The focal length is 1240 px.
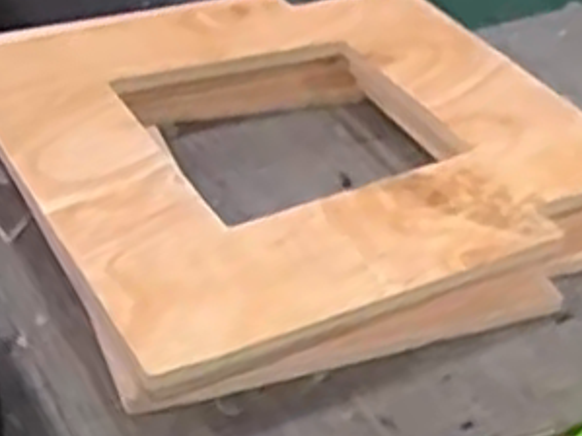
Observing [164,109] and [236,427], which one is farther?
[164,109]

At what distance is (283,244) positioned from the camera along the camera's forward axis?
2.969 ft

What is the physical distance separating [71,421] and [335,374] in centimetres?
19.1

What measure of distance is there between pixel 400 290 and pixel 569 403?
14.0cm

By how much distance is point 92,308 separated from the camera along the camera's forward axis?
33.74 inches

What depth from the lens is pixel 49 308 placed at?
945 mm

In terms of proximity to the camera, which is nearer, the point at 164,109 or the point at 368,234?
the point at 368,234

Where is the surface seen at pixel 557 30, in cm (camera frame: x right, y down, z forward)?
(27.5, -19.7, 135.3)

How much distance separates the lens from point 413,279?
2.923 feet

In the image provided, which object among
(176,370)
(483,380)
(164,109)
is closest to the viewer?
(176,370)

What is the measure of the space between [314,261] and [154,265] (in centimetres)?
11.5

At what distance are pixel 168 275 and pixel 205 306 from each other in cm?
4.1

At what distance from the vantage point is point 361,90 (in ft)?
3.858

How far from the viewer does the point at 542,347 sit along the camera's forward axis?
3.063 feet

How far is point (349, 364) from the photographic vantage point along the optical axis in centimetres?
89.6

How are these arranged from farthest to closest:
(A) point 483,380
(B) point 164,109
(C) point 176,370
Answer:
1. (B) point 164,109
2. (A) point 483,380
3. (C) point 176,370

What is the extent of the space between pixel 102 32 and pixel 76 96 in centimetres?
12.3

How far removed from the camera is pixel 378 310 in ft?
2.889

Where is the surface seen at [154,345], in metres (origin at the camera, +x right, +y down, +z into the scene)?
(-0.090, 0.084, 0.814)

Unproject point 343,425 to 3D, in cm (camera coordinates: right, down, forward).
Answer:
(3.4, 14.0, 85.1)

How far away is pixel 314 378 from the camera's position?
89.3cm

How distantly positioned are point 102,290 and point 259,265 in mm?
114

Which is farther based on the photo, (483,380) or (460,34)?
(460,34)
